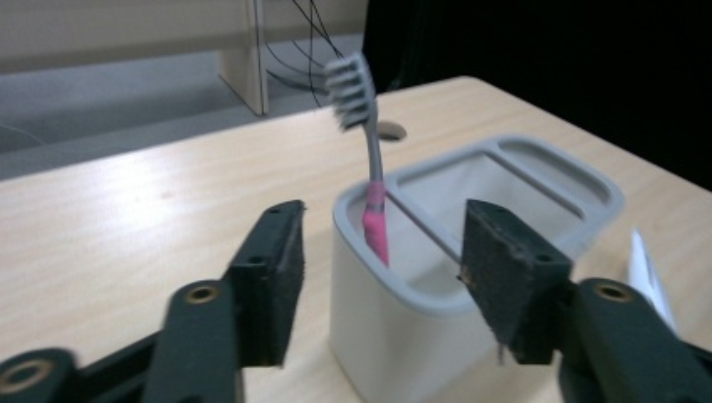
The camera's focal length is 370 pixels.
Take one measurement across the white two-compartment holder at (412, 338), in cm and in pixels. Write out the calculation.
Real size ≈ 17.5 cm
Edge pixels: (338, 358), (536, 141)
Apparent size = √((536 − 338)² + (358 − 141)²) = 294 px
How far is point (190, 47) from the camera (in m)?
1.41
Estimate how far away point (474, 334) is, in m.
0.18
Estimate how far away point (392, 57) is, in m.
1.53
